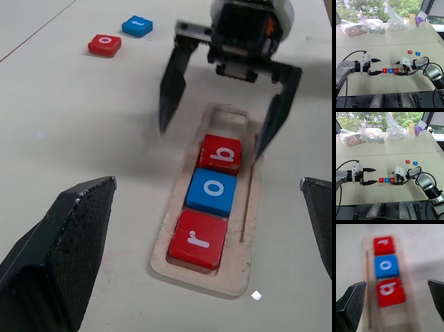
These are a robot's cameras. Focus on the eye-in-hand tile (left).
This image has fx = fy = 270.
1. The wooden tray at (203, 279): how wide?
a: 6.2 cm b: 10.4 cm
a
